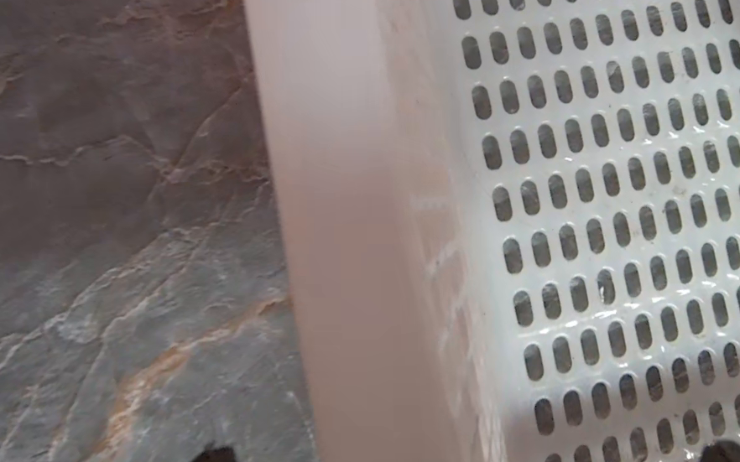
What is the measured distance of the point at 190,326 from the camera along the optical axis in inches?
7.23

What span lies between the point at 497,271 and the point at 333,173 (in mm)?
111

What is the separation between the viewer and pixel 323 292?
0.078m

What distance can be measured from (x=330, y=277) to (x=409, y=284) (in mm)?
10

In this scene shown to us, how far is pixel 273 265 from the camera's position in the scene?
183 millimetres

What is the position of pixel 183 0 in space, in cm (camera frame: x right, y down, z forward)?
(-5.7, -6.8, 18.2)

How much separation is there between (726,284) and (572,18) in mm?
100

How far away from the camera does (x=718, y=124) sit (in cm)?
17.6

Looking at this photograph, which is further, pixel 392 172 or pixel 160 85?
pixel 160 85

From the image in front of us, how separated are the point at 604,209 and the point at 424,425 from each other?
0.124 m

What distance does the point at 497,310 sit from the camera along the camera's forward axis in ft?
0.581

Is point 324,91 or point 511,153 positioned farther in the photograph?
point 511,153

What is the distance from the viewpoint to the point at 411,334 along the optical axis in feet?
0.255

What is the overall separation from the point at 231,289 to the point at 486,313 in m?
0.077

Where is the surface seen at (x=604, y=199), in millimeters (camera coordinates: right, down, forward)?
(77, -9, 176)

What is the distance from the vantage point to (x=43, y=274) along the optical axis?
18.3cm

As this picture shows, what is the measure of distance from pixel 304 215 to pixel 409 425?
1.15 inches

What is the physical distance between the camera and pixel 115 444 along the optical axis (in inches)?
7.25

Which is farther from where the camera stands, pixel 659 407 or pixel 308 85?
pixel 659 407

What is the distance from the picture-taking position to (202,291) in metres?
0.183

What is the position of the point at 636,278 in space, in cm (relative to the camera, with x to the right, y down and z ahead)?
(8.9, 1.5, 17.9)
